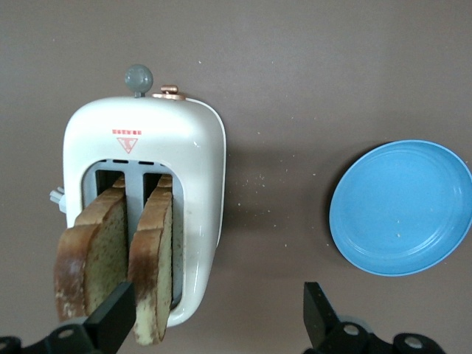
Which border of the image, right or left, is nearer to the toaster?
left
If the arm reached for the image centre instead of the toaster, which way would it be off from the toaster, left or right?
right
